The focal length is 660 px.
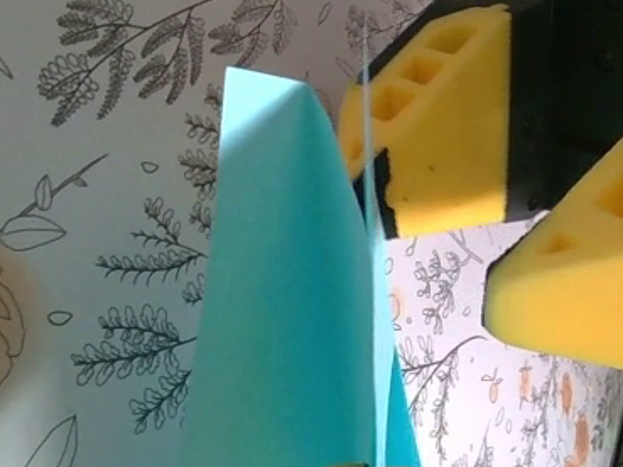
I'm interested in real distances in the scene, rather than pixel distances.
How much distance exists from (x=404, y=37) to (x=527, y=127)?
4.1 cm

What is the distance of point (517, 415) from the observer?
0.966 feet

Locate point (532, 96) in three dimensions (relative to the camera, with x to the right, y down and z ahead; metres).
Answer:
(0.058, -0.036, 0.170)

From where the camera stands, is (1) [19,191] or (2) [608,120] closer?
(1) [19,191]

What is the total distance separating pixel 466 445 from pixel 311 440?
15.3 centimetres

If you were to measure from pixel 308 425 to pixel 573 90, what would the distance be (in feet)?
0.373

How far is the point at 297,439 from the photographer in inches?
4.60

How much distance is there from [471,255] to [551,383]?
0.368ft

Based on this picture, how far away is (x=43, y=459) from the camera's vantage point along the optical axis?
0.117m

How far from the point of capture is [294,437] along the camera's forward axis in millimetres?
117

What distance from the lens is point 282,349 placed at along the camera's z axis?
0.388 ft

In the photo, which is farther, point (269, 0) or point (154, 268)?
point (269, 0)

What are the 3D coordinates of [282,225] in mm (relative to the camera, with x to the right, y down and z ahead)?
(-5, -1, 119)

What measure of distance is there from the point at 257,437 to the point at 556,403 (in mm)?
268

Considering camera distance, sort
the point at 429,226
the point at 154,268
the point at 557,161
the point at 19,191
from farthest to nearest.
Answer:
the point at 557,161 > the point at 429,226 > the point at 154,268 > the point at 19,191

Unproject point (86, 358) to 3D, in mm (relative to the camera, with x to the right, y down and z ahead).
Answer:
(-42, 24, 126)

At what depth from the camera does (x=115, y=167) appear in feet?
0.447

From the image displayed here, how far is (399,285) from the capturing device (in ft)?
0.726

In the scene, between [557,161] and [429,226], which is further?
[557,161]

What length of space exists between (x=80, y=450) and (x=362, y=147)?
0.082 m

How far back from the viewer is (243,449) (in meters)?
0.120

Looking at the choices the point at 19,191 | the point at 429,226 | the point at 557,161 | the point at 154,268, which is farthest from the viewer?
the point at 557,161

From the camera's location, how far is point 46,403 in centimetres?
11.8
